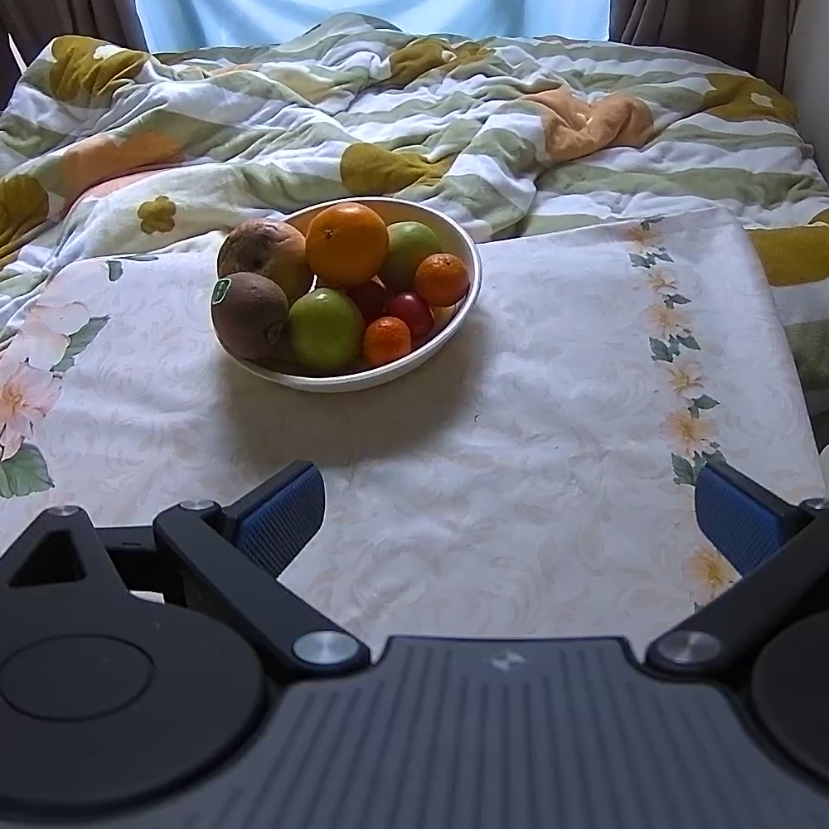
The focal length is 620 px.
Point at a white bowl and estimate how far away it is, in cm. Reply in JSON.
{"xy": [429, 349], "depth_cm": 38.1}
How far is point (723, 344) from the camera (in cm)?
42.3
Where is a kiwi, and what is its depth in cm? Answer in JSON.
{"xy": [249, 308], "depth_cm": 35.5}
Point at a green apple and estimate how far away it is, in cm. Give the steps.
Position in the image: (323, 319)
Endpoints: (290, 338), (363, 321)
Apparent size = √((363 − 290)² + (338 − 321)²) = 75 px
Physical size ≈ 4.8 cm
Depth = focal length × physical size / apparent size = 620 × 4.8 / 75 = 39.7 cm
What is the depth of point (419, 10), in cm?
146.0
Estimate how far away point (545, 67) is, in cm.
116.7
